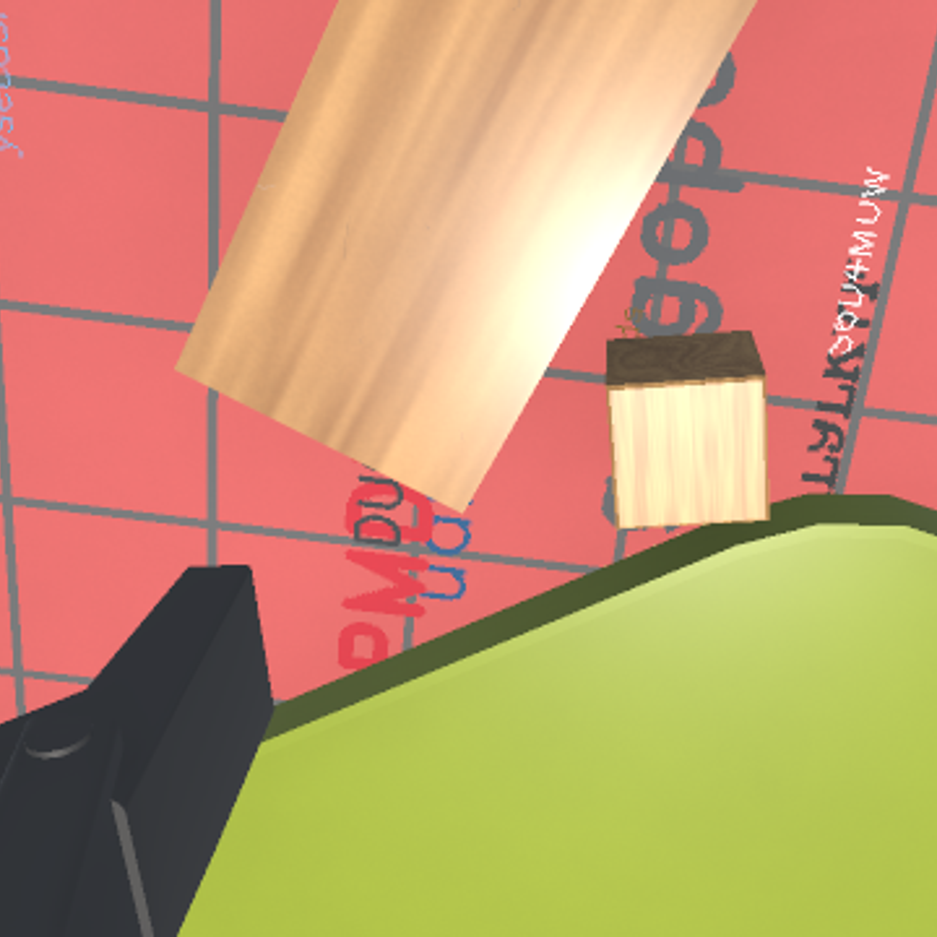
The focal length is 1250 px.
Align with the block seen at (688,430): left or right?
right
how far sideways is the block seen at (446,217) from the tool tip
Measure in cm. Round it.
left: 2
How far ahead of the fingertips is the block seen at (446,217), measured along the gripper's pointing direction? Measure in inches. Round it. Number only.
2
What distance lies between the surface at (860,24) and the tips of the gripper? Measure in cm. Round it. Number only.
11
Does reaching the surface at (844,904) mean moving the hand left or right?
right
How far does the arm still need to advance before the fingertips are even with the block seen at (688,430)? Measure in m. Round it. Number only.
0.07
